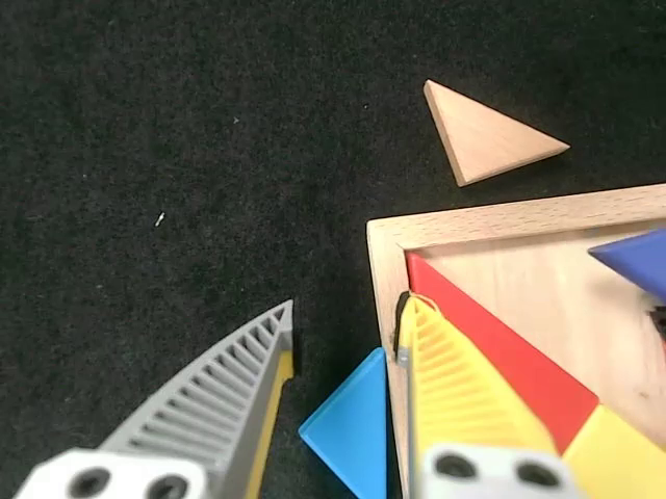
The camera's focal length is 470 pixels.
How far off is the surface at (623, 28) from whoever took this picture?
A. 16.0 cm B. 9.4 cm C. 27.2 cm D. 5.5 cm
A.
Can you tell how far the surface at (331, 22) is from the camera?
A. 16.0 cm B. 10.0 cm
A.
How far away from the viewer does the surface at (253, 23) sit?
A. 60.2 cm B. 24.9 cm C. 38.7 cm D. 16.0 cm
D.
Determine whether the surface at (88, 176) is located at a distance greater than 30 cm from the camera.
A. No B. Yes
A.
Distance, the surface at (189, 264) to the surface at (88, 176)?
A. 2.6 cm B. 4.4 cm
B.
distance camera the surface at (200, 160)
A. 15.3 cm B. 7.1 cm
A.
